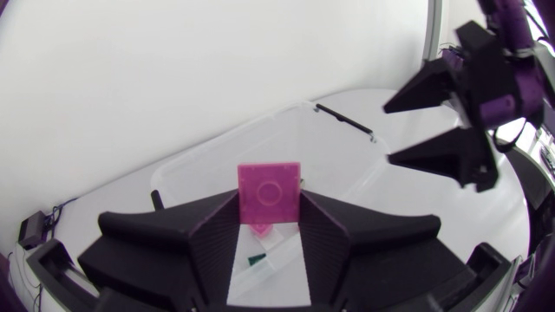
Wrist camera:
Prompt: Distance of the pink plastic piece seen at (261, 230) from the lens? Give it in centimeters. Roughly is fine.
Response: 32

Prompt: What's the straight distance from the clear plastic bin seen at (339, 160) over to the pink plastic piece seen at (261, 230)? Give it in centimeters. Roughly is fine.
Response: 18

